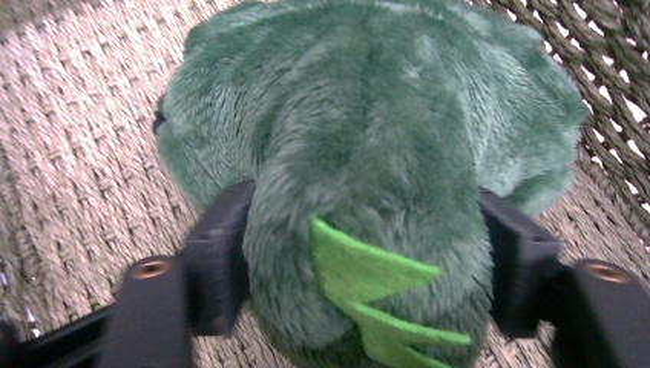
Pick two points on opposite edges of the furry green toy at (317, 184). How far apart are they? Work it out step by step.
Physical span: about 11.3 cm
Edge pixels: (180, 184), (569, 184)
Span in the image = 569 - 180 = 389 px
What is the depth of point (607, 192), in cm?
16.0
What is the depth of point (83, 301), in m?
0.151
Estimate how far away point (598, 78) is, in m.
0.138
